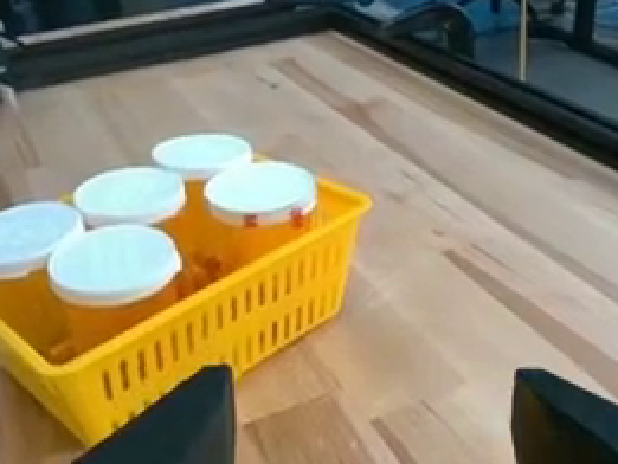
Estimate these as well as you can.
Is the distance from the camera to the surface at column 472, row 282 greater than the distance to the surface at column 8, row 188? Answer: no
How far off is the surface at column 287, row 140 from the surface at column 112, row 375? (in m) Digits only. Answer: 0.304
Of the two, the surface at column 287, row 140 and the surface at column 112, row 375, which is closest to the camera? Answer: surface at column 112, row 375
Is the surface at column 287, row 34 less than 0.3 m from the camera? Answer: no
